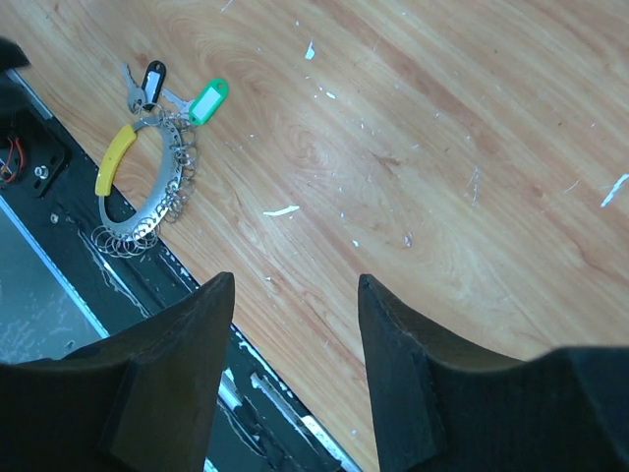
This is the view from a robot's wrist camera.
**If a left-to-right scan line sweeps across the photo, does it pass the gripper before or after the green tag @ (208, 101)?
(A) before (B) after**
(B)

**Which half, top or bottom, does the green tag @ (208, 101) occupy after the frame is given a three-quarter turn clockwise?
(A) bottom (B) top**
(A)

